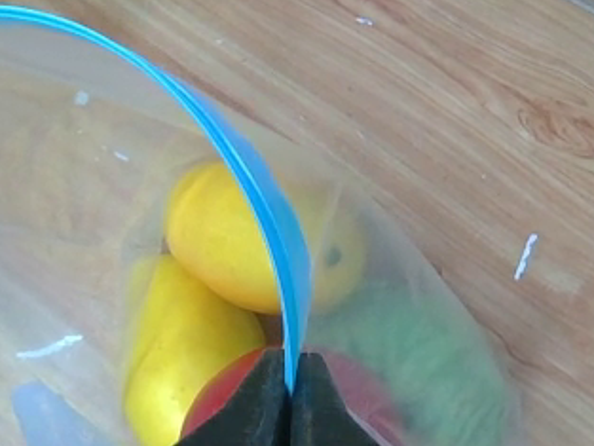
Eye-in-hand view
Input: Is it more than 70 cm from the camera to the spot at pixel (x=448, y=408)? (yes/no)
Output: no
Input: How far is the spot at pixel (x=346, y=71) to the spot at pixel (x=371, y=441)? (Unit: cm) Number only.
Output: 33.0
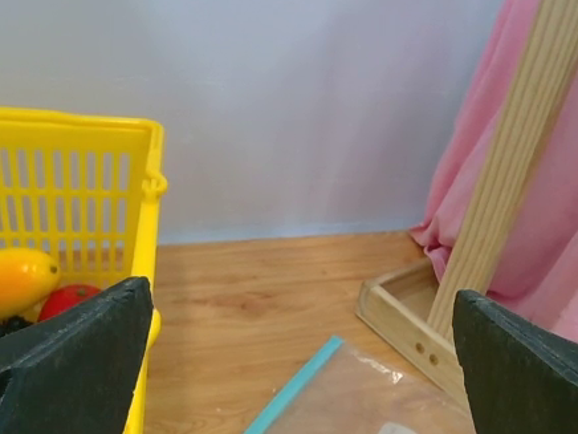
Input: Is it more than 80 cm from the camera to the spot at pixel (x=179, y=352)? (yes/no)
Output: no
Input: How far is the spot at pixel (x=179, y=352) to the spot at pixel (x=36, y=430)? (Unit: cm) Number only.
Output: 51.4
